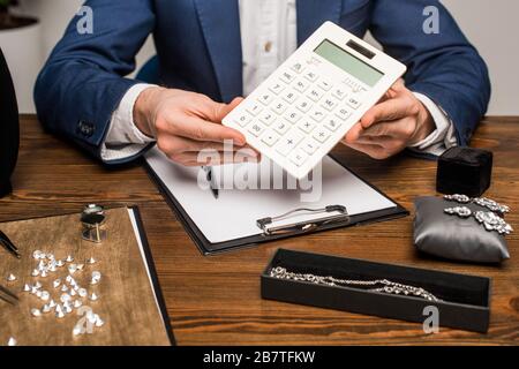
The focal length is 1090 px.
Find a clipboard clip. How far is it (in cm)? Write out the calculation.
Pixel: (303, 224)
Opposite edges: (260, 227), (347, 212)
Apparent size = √((347 − 260)² + (227 − 212)²) = 88 px
Physical size ≈ 9.7 cm
Distance from the camera = focal length × physical size ÷ apparent size = 1090 × 9.7 ÷ 88 = 120.1 cm
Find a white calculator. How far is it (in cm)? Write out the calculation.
Pixel: (315, 98)
Opposite edges: (253, 147), (377, 50)
Apparent size = √((377 − 253)² + (147 − 50)²) = 157 px
Physical size ≈ 17.7 cm
Distance from the camera = focal length × physical size ÷ apparent size = 1090 × 17.7 ÷ 157 = 122.9 cm
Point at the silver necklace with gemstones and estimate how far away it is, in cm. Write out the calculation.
Pixel: (355, 283)
Opposite edges: (270, 272), (441, 300)
Apparent size = √((441 − 270)² + (300 − 272)²) = 173 px
Physical size ≈ 16.9 cm
Distance from the camera = focal length × physical size ÷ apparent size = 1090 × 16.9 ÷ 173 = 106.5 cm
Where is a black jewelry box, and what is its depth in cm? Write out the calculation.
Pixel: (381, 305)
Opposite edges: (263, 272), (489, 305)
Apparent size = √((489 − 263)² + (305 − 272)²) = 228 px
Physical size ≈ 22.0 cm
Distance from the camera = focal length × physical size ÷ apparent size = 1090 × 22.0 ÷ 228 = 105.2 cm
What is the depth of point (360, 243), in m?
1.171
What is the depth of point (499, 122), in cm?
157.5
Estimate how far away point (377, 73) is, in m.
1.244
